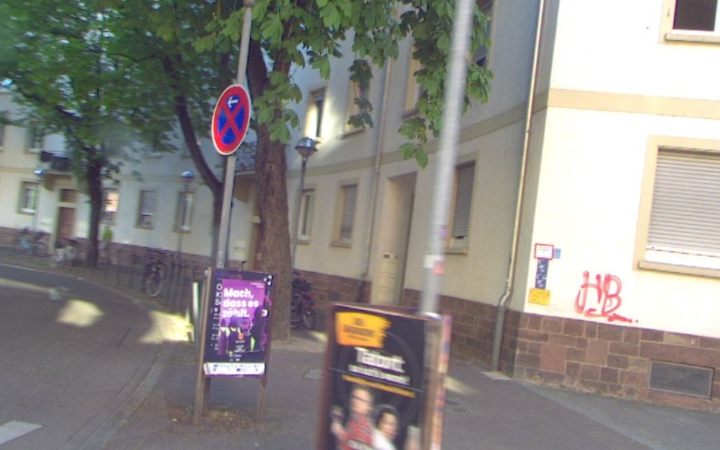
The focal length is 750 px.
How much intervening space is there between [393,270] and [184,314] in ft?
17.7

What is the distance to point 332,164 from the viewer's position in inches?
859

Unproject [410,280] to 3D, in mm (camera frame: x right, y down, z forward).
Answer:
(1054, 1155, 16207)

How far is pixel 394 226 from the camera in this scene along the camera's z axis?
18239 mm

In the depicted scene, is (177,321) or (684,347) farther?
(177,321)

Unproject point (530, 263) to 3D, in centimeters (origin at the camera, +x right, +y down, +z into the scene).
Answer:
(238, 53, 1078)

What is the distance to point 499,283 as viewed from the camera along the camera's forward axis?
11.9m

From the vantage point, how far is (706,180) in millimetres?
10644

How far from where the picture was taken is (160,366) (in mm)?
8538

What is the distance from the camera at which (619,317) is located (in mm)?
10553

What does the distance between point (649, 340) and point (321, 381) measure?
466 centimetres

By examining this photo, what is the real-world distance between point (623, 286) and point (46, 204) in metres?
32.9

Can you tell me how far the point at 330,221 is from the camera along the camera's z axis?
21473 millimetres

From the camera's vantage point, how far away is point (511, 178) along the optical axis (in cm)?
1198

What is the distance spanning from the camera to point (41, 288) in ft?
58.2

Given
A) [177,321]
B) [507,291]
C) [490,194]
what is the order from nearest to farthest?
[507,291] < [490,194] < [177,321]

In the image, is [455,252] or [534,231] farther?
[455,252]

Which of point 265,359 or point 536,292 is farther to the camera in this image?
point 536,292

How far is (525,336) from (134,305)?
9.62 m

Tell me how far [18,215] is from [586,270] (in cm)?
3434

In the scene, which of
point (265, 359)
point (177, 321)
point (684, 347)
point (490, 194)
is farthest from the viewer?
point (177, 321)

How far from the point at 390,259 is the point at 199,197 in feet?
45.7

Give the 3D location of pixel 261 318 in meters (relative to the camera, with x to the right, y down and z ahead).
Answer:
(-0.85, 0.76, 6.32)
